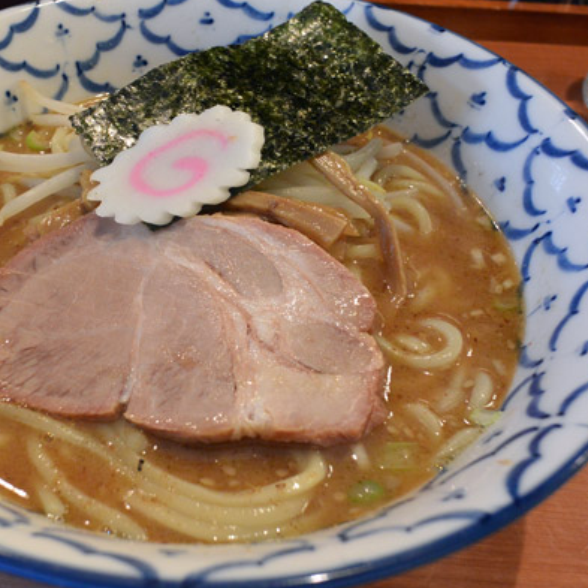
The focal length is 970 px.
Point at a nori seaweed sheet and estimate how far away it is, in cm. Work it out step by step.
Pixel: (265, 86)
Opposite edges: (71, 118), (415, 77)
Size in pixels = √((415 - 71)² + (118 - 77)²) = 346 px
Actual size ≈ 10.0 cm
Distance = focal length · actual size / size in pixels = 970 · 10.0 / 346 = 28.0 cm
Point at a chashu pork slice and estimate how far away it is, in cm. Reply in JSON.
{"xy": [183, 331], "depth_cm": 23.5}
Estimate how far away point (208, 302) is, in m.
0.240
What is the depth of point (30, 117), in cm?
31.1
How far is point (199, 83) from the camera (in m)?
0.277
